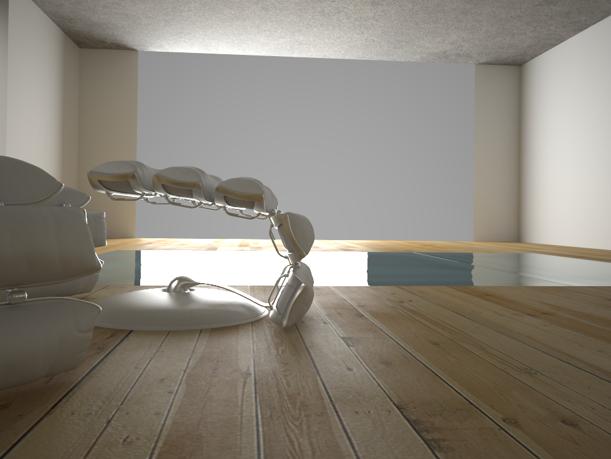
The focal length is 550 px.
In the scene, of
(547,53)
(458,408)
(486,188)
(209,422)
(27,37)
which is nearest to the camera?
(209,422)

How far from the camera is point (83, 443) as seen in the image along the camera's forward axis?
70 cm

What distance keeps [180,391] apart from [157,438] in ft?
0.64

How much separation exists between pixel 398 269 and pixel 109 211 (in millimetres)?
5055

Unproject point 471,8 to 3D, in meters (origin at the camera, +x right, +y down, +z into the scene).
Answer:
(1.70, -2.25, 5.59)

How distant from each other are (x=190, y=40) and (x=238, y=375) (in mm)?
6397

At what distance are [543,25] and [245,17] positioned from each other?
3.29 m

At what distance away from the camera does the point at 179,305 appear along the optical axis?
148 centimetres

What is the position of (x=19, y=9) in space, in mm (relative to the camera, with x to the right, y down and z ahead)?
(-2737, -2107, 5209)

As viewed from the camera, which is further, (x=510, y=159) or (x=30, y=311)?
(x=510, y=159)

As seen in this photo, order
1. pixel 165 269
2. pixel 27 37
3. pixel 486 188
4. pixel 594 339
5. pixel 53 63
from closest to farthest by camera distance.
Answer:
pixel 594 339 < pixel 165 269 < pixel 27 37 < pixel 53 63 < pixel 486 188

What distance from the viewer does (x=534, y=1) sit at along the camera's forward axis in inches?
212

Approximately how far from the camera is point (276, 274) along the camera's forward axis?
9.16ft

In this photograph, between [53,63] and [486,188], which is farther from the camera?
[486,188]

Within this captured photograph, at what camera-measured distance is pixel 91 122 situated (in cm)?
710

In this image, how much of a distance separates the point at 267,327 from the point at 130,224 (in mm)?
6134

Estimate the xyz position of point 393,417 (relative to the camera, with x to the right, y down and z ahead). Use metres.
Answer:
(0.13, 0.27, 0.81)

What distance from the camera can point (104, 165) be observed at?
1.39 m

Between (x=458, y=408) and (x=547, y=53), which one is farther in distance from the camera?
(x=547, y=53)

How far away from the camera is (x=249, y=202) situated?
1398mm

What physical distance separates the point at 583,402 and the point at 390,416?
1.07 feet

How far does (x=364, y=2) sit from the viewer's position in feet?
17.9

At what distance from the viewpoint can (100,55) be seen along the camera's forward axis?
709cm
